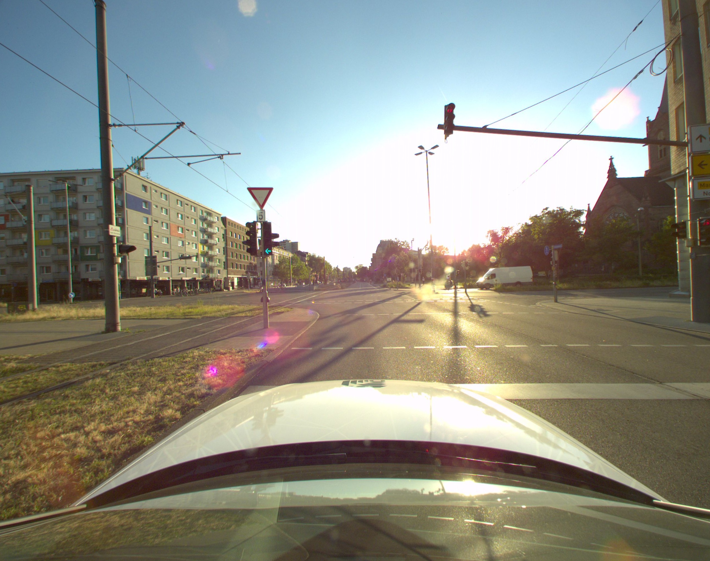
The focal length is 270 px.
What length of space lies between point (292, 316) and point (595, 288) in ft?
96.5

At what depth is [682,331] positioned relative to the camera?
7324 mm

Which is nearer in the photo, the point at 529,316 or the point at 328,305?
the point at 529,316

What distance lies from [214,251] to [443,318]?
7173cm

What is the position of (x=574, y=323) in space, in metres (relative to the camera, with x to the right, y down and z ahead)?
(7.12, 1.47, 8.82)

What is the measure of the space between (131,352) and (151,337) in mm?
2170

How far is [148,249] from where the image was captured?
4782cm

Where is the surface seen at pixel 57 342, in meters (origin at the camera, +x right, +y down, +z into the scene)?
(-8.55, 1.77, 7.51)

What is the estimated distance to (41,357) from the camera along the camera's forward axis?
5.97 metres

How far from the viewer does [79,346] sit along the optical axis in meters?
7.06

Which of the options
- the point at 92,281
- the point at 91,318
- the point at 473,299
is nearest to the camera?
the point at 91,318

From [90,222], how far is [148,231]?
9787mm

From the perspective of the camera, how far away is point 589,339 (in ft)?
21.2

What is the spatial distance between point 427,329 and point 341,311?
601 cm

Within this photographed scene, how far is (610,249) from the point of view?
4103 cm

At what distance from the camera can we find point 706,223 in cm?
5605

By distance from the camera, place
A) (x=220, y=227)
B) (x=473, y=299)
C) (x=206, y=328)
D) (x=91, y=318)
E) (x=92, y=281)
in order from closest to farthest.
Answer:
(x=206, y=328), (x=91, y=318), (x=473, y=299), (x=92, y=281), (x=220, y=227)

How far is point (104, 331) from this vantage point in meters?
9.06

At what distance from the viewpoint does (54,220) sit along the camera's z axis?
43.3 m

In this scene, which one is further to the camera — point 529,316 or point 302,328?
point 529,316

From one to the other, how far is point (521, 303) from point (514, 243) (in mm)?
74604

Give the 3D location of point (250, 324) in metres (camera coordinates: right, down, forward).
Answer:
(-3.82, 1.56, 9.28)
